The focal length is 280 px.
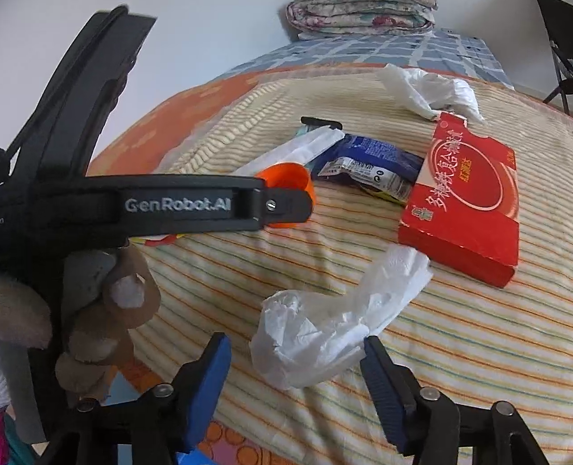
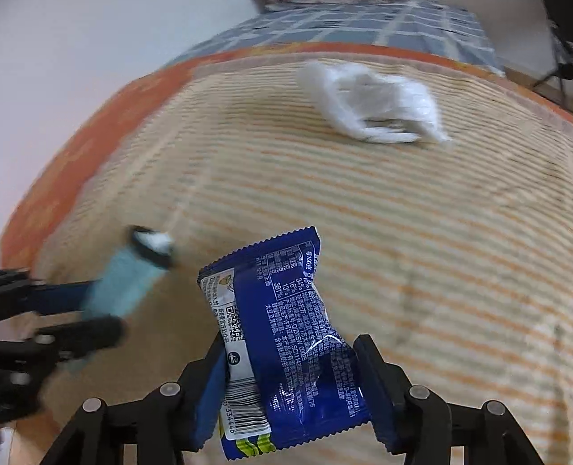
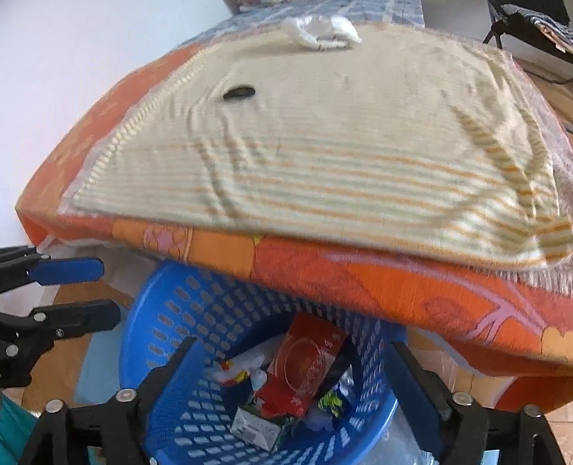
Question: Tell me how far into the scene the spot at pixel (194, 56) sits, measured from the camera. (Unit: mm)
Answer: 472 mm.

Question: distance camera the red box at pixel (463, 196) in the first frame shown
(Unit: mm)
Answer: Approximately 144 mm.

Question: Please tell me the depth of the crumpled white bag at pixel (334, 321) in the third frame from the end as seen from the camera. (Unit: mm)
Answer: 110 mm, roughly.

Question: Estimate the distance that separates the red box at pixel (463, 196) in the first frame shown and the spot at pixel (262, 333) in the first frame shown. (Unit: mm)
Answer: It comes to 141 mm.

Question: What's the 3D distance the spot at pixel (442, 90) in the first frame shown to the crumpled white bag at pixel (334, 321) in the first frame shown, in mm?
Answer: Somewhere around 255 mm.

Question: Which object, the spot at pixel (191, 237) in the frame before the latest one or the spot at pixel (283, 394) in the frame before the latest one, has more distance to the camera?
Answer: Probably the spot at pixel (191, 237) in the frame before the latest one.

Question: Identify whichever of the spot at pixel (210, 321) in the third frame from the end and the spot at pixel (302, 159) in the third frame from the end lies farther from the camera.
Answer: The spot at pixel (302, 159) in the third frame from the end, I'd say.

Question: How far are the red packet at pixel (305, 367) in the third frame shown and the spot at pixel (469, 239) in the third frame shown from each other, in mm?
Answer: Close to 273 mm.

